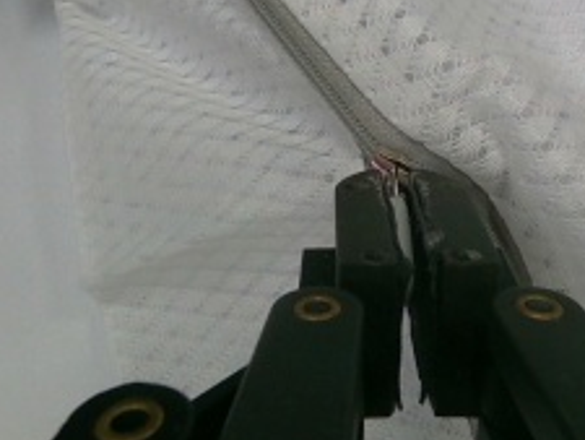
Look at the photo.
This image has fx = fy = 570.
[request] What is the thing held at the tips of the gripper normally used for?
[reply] It is normally used to open and close a gap between two edges of fabric.
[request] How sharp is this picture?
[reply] It is rather soft and grainy, with fine details blurred.
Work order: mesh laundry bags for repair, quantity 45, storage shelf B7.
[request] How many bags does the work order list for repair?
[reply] 45 bags
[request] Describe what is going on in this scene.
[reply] A dark robotic gripper with brass-coloured rings at its joints reaches in from the bottom of the view. Its fingertips are at a metal slider on a grey zipper, which runs across white, textured mesh fabric.
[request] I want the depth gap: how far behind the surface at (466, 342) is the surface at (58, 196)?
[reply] ~3.9 inches
